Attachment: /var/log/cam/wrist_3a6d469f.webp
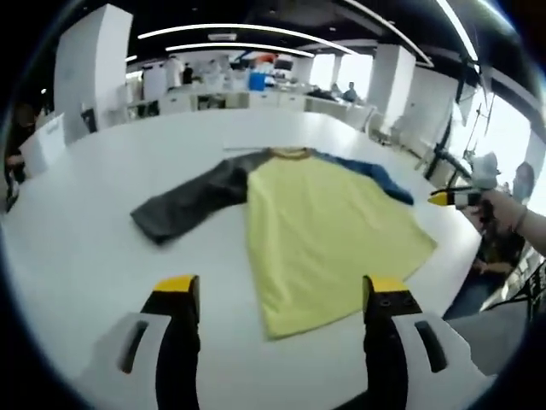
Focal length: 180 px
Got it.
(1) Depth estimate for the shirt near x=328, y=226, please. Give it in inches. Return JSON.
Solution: {"estimate_in": 11.5}
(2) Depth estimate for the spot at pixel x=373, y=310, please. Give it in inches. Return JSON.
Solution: {"estimate_in": 2.9}
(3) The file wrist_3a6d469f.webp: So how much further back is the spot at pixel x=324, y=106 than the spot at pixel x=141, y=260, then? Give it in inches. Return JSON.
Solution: {"estimate_in": 98.7}
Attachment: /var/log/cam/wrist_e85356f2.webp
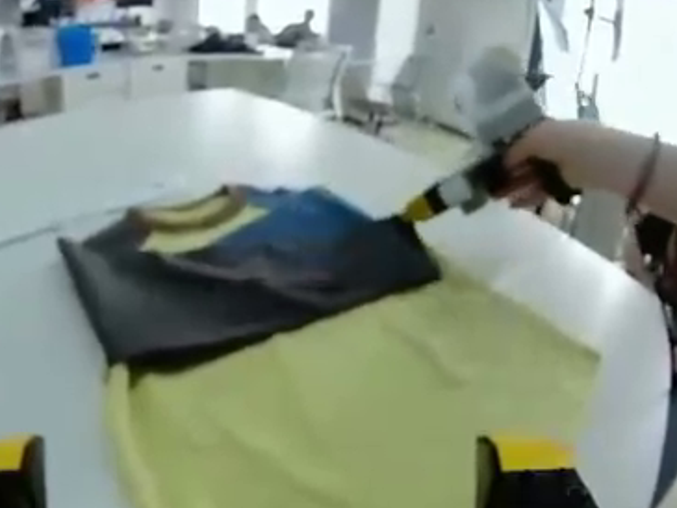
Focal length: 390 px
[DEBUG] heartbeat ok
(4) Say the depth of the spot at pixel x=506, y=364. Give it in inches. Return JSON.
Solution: {"estimate_in": 11.3}
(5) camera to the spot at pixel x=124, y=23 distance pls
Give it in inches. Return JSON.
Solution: {"estimate_in": 156.9}
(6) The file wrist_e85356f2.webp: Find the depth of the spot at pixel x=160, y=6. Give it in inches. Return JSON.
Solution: {"estimate_in": 204.0}
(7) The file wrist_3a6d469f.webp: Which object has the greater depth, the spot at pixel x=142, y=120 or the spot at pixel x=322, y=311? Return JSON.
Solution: {"estimate": "spot at pixel x=142, y=120"}
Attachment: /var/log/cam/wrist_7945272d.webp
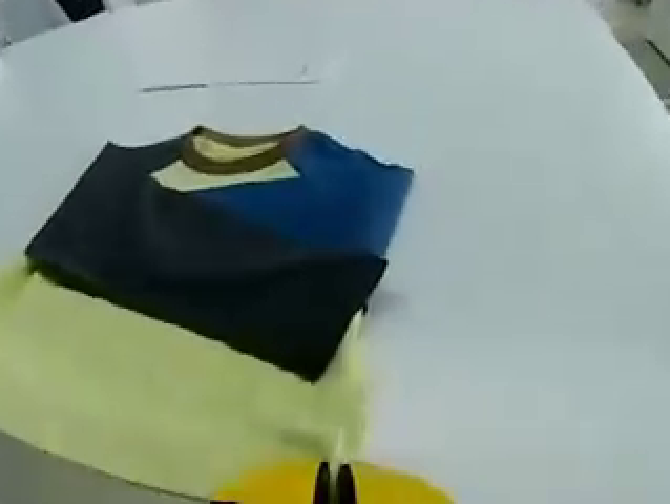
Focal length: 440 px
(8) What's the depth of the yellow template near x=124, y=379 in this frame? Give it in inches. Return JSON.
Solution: {"estimate_in": 10.0}
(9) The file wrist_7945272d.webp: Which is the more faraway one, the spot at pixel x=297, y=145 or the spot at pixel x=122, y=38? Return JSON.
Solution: {"estimate": "spot at pixel x=122, y=38"}
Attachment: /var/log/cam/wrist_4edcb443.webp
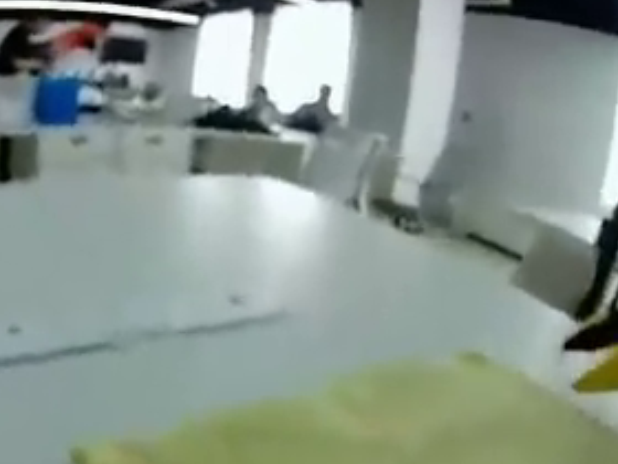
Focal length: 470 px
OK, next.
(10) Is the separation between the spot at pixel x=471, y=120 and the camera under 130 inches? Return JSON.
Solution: {"estimate": false}
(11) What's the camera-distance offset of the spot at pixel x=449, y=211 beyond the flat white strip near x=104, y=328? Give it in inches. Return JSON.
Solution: {"estimate_in": 123.4}
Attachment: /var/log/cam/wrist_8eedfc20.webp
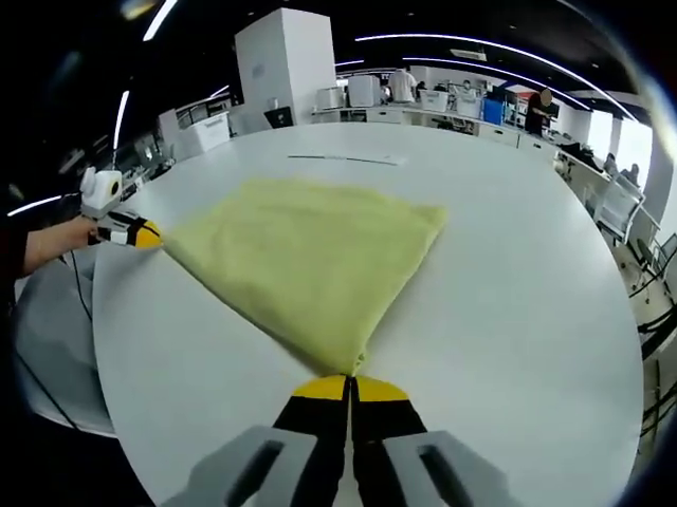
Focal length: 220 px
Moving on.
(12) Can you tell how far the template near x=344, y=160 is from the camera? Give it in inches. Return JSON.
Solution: {"estimate_in": 16.7}
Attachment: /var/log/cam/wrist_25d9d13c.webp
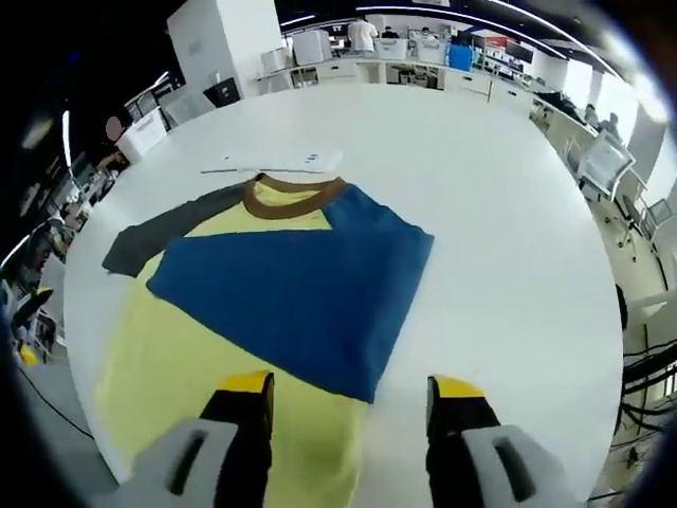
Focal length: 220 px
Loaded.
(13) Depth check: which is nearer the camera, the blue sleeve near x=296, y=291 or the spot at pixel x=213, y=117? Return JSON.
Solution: {"estimate": "blue sleeve near x=296, y=291"}
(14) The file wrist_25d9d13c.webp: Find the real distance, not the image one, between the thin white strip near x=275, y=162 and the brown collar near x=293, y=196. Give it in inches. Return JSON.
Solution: {"estimate_in": 4.6}
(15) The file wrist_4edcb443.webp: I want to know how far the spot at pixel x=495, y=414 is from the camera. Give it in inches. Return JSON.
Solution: {"estimate_in": 12.5}
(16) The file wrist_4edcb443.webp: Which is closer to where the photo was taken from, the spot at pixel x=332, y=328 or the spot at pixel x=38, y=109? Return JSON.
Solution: {"estimate": "spot at pixel x=332, y=328"}
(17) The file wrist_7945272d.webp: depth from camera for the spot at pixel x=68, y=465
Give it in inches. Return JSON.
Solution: {"estimate_in": 8.6}
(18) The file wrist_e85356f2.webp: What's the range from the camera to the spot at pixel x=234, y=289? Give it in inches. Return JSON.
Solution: {"estimate_in": 11.5}
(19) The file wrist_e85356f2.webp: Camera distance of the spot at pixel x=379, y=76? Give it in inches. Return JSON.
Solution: {"estimate_in": 154.5}
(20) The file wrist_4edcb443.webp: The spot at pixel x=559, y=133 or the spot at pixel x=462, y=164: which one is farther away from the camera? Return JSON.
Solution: {"estimate": "spot at pixel x=462, y=164"}
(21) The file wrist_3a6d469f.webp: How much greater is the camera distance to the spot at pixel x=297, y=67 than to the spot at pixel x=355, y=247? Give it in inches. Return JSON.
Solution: {"estimate_in": 193.9}
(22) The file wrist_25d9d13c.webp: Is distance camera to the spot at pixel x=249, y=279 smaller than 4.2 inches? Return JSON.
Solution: {"estimate": false}
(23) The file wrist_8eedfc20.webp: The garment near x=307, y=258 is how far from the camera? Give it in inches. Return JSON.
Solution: {"estimate_in": 7.6}
